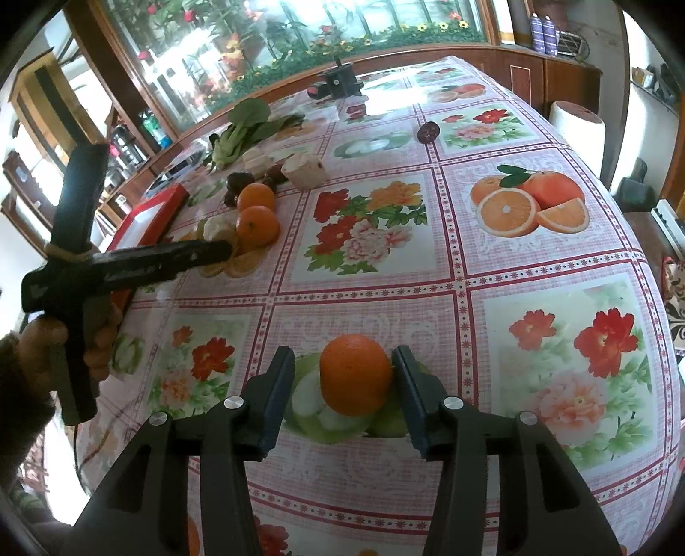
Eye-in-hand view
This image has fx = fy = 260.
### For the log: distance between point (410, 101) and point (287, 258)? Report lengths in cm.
roughly 29.3cm

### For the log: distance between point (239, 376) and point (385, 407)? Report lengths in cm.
roughly 9.2cm

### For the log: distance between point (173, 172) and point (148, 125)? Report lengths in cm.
roughly 113.4cm

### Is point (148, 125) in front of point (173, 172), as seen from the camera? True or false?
false

